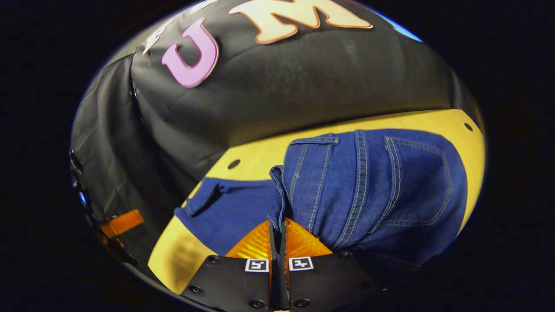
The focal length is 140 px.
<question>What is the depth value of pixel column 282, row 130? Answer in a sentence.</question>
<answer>The distance from the camera to pixel column 282, row 130 is 409 mm.</answer>
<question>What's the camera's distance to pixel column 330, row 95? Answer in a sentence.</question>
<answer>Relative to the camera, pixel column 330, row 95 sits at a depth of 300 mm.</answer>
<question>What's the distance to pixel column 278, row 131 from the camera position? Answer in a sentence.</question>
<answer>The z-distance from the camera to pixel column 278, row 131 is 418 mm.</answer>
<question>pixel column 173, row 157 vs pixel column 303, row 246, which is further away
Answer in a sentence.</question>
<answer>Between pixel column 173, row 157 and pixel column 303, row 246, the one lying at greater depth is pixel column 173, row 157.</answer>
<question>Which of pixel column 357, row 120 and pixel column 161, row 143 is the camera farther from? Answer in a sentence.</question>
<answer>Of pixel column 357, row 120 and pixel column 161, row 143, the one with the larger depth is pixel column 161, row 143.</answer>
